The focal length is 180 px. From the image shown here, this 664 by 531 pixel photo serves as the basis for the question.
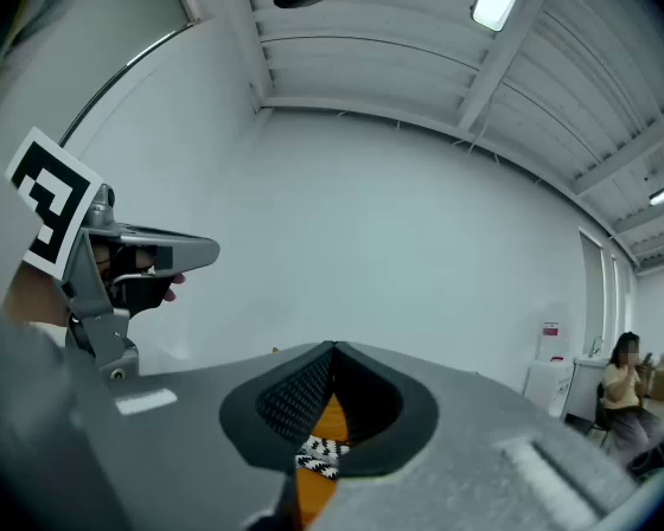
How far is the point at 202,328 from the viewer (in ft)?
3.574

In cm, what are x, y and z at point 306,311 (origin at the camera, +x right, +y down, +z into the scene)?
(-15.8, 28.3, 109.1)

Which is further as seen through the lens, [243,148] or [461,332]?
[243,148]

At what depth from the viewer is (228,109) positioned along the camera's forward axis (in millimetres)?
1089

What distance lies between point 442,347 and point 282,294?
1.093 meters

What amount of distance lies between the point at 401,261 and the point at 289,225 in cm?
78.7

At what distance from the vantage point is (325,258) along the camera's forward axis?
114.6cm

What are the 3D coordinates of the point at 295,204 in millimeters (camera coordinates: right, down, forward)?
(-261, -435, 1227)

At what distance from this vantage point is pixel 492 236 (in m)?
1.097

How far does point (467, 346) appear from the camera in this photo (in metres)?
0.980

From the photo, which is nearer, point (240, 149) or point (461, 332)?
point (461, 332)

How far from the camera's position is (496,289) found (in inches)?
40.46

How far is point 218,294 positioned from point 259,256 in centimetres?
39.4

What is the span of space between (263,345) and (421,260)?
45.87 inches

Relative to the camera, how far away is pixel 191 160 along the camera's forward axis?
3.208 ft

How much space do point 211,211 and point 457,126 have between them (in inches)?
85.32

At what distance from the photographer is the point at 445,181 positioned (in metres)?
1.201

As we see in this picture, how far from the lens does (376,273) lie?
3.650 ft

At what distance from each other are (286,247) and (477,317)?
4.610ft

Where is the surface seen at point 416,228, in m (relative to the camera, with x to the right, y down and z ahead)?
(0.588, -0.257, 1.148)

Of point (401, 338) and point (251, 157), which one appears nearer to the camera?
point (401, 338)
